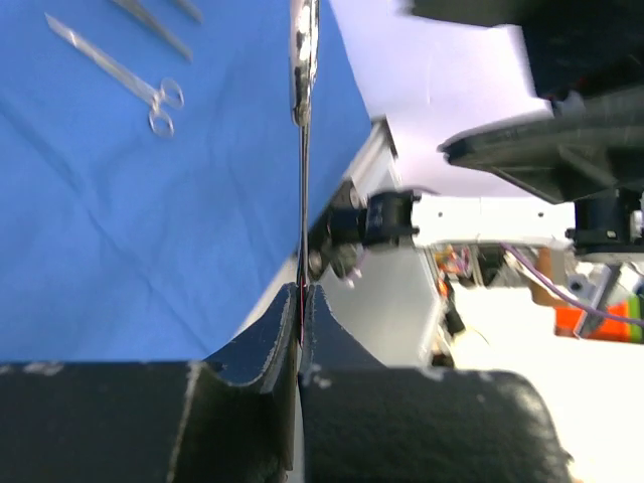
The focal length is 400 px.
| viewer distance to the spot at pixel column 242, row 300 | 475 mm |
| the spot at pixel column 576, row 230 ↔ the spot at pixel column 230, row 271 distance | 411 mm |
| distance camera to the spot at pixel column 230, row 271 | 462 mm |
